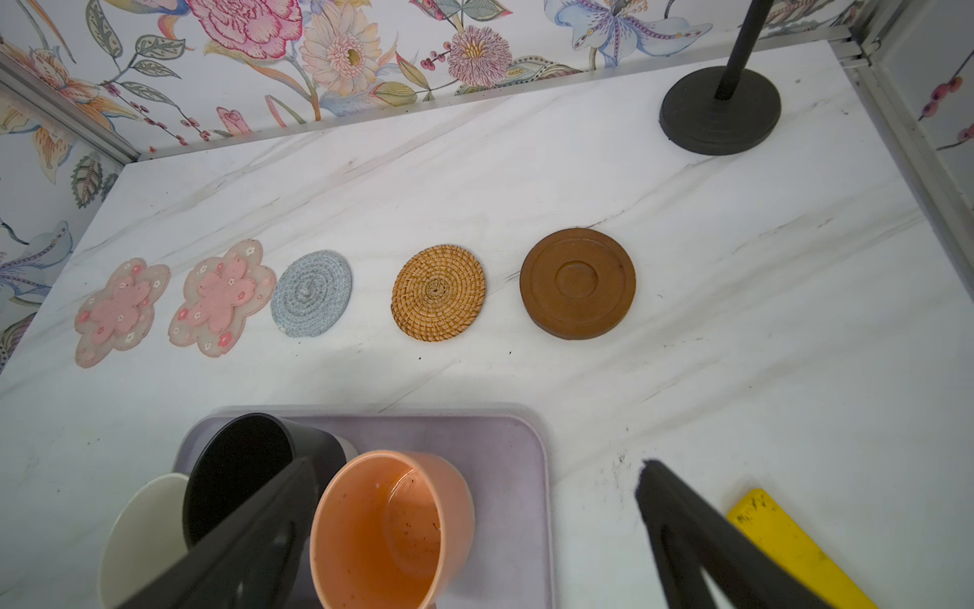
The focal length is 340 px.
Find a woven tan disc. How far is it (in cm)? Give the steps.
Location: (441, 284)
Endpoints: (422, 340), (455, 245)
Size in the image = sqrt((455 - 422)^2 + (340 - 245)^2) = 101 px
Physical size: about 10.5 cm
Distance from the camera = focal length * physical size / size in the image = 340 * 10.5 / 101 = 35.3 cm
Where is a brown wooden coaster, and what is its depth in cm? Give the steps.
Location: (576, 269)
Endpoints: (520, 283), (635, 283)
Size in the image = 635 - 520 = 115 px
Physical size: about 10.8 cm
Distance from the camera = focal length * physical size / size in the image = 340 * 10.8 / 115 = 31.9 cm
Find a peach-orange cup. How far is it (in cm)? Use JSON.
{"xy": [393, 516], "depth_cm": 28.6}
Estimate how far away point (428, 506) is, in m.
0.28
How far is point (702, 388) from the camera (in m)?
0.28
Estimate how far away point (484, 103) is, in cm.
47.8
